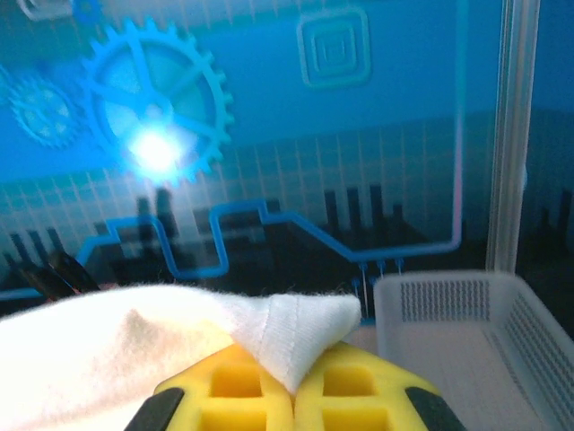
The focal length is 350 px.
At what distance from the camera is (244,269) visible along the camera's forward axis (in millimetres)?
740

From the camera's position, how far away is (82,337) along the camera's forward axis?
87 mm

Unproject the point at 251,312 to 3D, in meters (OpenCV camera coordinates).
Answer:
(-0.008, 0.019, 0.073)

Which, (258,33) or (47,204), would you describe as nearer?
(258,33)

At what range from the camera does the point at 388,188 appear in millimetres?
653

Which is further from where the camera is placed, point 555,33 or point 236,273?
point 236,273

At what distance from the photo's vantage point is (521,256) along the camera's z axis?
62.8 centimetres

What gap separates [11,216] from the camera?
2.378ft

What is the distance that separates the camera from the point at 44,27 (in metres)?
0.587

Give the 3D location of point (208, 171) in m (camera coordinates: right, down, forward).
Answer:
(-0.151, -0.091, 0.664)

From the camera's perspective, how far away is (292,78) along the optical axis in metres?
0.592

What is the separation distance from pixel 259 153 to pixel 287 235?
0.173 m

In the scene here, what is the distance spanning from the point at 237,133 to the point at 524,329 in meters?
0.604

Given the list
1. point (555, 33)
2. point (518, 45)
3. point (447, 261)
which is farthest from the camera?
point (447, 261)

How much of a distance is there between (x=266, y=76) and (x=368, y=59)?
0.557ft

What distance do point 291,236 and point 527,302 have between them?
42.8 cm

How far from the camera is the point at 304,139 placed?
630 mm

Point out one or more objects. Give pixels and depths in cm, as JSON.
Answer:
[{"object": "white t-shirt", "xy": [296, 337], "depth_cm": 7.0}]
